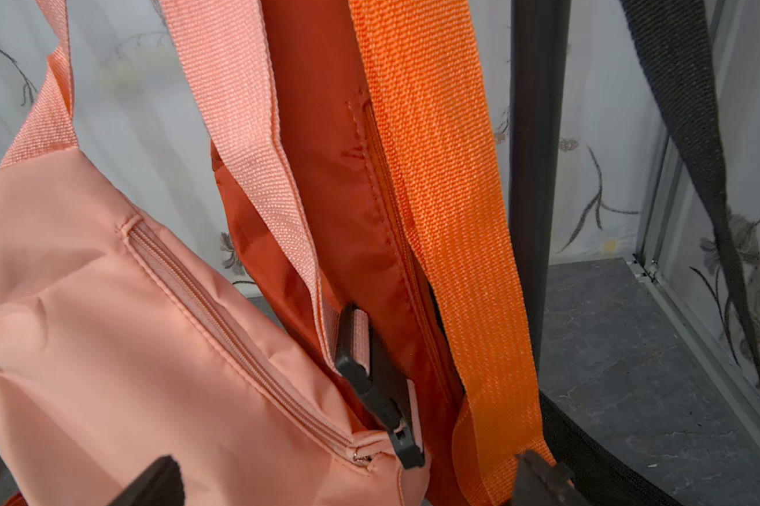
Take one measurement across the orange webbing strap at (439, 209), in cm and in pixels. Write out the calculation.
True span ≈ 3.3 cm
Endpoints: (402, 218), (502, 195)
Apparent span = √((502 - 402)² + (218 - 195)²) = 103 px
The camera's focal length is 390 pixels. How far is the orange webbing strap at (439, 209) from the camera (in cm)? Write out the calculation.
Depth = focal length × true span / apparent span = 390 × 3.3 / 103 = 12.5 cm
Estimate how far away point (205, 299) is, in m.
0.199
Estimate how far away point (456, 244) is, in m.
0.132
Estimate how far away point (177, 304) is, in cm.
19.6
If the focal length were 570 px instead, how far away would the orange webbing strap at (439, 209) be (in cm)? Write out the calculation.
Depth = focal length × true span / apparent span = 570 × 3.3 / 103 = 18.3 cm
